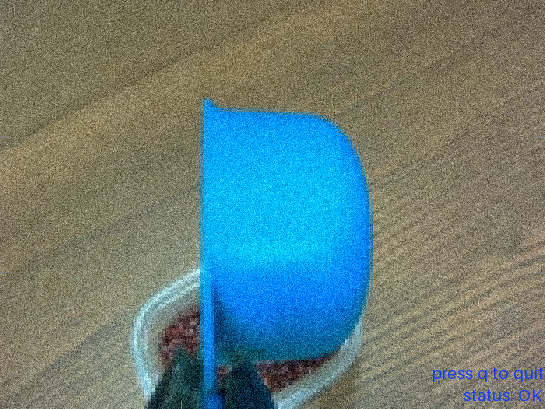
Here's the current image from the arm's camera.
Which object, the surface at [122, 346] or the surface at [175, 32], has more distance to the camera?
The surface at [175, 32]

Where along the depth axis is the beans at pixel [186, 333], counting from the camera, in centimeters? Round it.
About 35 cm

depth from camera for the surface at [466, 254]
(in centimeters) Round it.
About 42 cm

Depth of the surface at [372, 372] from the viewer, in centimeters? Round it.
About 38 cm

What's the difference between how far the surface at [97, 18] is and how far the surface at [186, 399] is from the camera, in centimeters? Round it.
About 38 cm

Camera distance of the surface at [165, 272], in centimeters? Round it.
About 42 cm

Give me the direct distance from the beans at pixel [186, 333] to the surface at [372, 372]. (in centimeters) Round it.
About 15 cm

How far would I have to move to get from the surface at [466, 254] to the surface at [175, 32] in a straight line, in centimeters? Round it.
About 38 cm

